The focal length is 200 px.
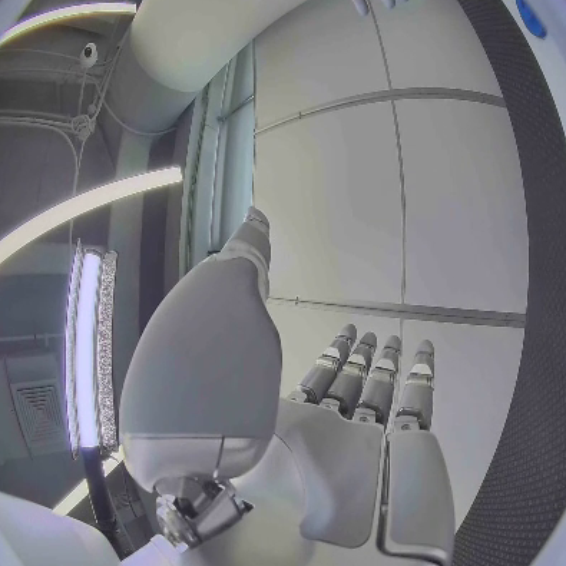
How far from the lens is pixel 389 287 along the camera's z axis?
79.5 centimetres

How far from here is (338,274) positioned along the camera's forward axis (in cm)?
92.2

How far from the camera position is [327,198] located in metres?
0.933

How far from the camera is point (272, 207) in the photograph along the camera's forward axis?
111.5 centimetres

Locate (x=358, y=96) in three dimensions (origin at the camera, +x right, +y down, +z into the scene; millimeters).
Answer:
(392, -774, 790)

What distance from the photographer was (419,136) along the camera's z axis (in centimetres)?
66.7

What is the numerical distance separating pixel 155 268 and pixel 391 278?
2048mm

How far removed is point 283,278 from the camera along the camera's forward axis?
1094 millimetres

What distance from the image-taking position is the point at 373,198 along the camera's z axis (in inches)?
31.97

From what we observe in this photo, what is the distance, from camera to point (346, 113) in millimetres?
838

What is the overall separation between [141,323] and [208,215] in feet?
3.870

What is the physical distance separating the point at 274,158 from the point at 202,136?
4.159 feet

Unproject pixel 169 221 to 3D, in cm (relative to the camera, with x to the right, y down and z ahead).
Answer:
(-114.3, -50.9, 173.6)

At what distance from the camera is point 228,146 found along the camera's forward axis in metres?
1.879

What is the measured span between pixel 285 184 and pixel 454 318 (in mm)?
1010

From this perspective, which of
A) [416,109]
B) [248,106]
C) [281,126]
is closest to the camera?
[416,109]

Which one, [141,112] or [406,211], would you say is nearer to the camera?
[406,211]

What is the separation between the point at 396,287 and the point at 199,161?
2.016 meters

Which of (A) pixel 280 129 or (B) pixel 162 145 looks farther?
(B) pixel 162 145

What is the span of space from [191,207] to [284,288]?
4.417ft

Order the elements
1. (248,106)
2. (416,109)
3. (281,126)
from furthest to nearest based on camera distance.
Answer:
(248,106) → (281,126) → (416,109)

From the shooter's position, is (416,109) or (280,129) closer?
(416,109)

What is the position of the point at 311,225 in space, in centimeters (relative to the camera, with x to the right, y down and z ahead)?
(14.9, -24.0, 98.9)
